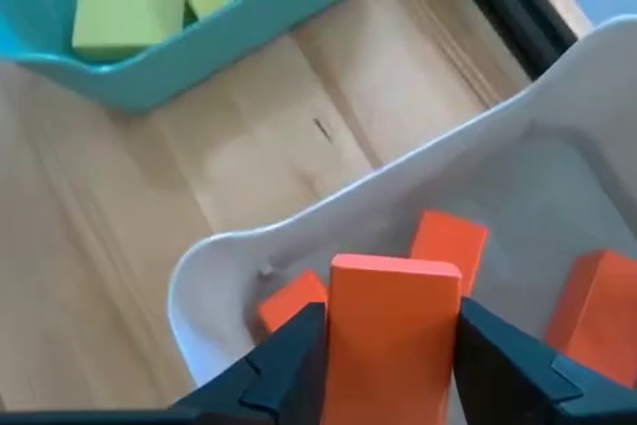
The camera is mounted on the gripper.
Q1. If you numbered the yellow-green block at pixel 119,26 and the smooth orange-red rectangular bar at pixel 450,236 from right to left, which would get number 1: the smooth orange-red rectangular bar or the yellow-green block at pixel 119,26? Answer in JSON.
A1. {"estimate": "the smooth orange-red rectangular bar"}

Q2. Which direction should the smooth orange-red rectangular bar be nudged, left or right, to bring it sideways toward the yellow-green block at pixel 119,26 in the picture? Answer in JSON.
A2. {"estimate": "left"}

